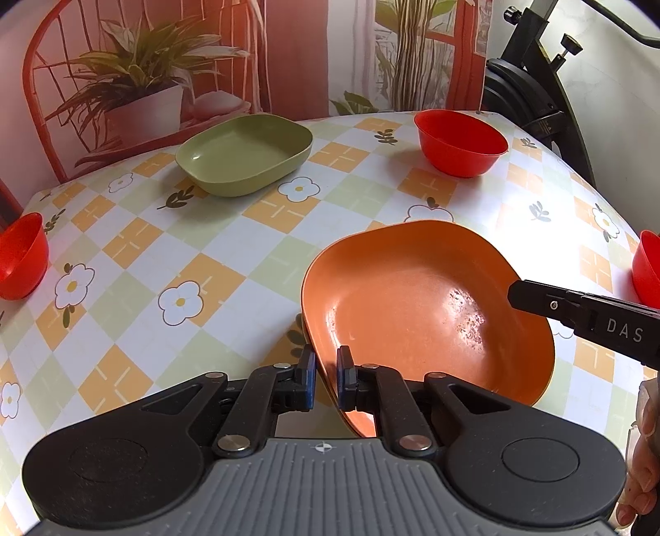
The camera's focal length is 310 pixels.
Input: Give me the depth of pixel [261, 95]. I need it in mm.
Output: 479 millimeters
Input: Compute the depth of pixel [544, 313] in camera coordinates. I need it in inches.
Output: 5.8 inches
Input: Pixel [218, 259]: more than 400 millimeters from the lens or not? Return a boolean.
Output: false
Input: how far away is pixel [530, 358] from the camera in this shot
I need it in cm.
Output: 15.9 centimeters
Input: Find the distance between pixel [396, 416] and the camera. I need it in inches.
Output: 2.7 inches
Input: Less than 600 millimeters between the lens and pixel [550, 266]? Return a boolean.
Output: true
